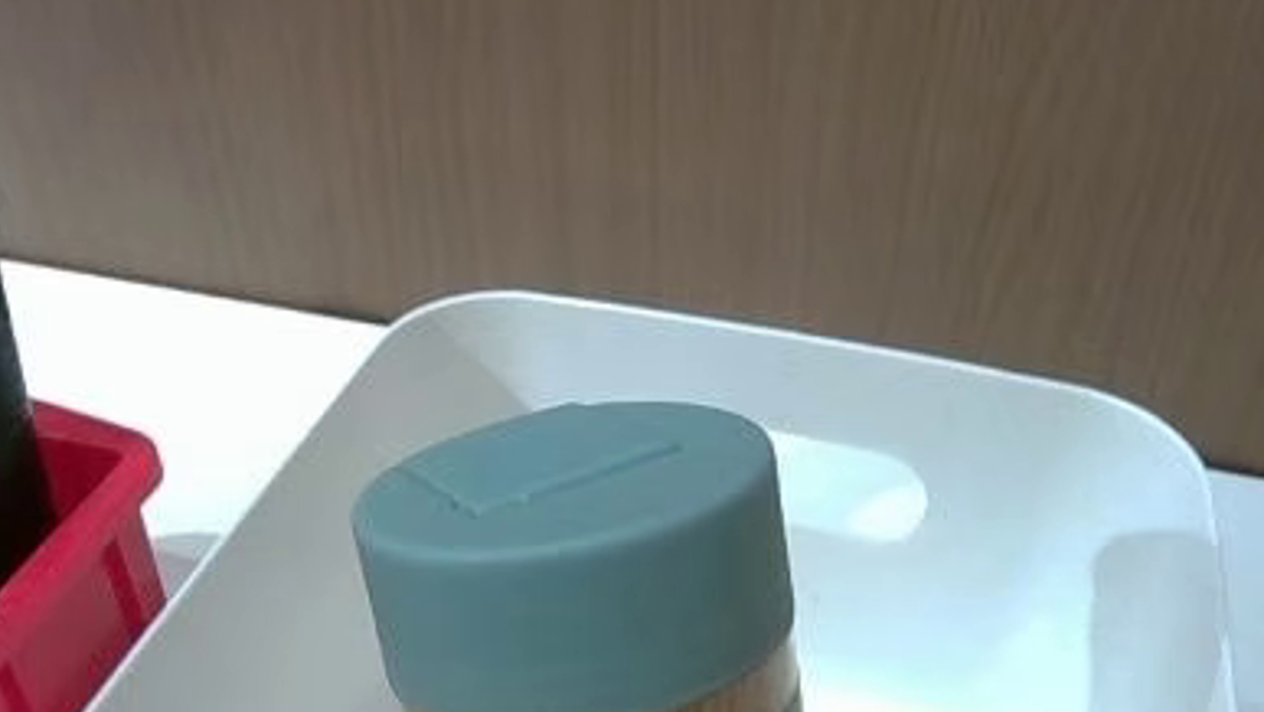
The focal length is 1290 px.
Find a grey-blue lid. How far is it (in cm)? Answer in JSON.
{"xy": [579, 569], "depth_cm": 11.9}
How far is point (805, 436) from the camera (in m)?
0.33
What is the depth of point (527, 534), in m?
0.12
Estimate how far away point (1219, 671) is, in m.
0.24
